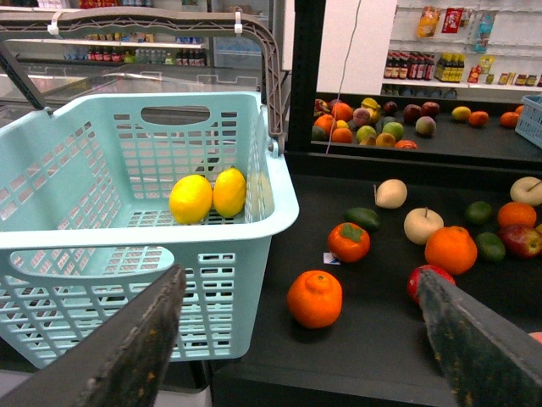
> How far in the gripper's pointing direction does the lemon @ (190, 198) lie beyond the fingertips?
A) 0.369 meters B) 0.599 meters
A
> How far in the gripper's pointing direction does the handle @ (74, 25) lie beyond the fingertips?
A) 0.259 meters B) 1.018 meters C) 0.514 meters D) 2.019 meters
A
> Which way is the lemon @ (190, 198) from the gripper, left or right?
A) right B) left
B
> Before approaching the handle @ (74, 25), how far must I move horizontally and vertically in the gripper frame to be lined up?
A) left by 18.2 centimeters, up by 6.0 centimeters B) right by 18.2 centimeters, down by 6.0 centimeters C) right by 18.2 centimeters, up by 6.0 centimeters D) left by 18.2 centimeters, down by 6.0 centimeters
A
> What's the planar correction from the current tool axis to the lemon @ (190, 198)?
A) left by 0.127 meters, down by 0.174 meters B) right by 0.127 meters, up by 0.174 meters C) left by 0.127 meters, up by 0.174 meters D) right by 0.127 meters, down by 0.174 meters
A
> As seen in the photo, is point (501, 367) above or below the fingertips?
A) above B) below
B
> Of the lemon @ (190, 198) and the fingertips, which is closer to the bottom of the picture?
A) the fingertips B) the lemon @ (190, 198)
A
